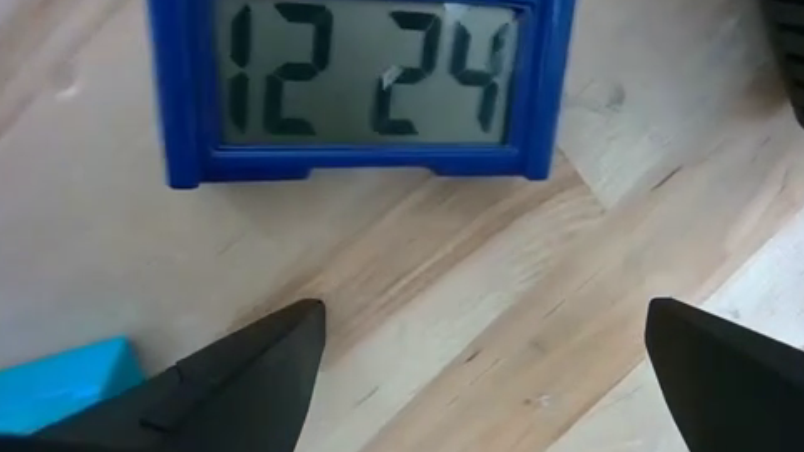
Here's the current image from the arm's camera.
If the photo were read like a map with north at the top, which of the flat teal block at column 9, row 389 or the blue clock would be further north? the blue clock
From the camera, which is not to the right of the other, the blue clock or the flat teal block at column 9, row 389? the flat teal block
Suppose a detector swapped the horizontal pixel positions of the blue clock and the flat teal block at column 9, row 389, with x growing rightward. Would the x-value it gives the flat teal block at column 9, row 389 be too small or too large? too large
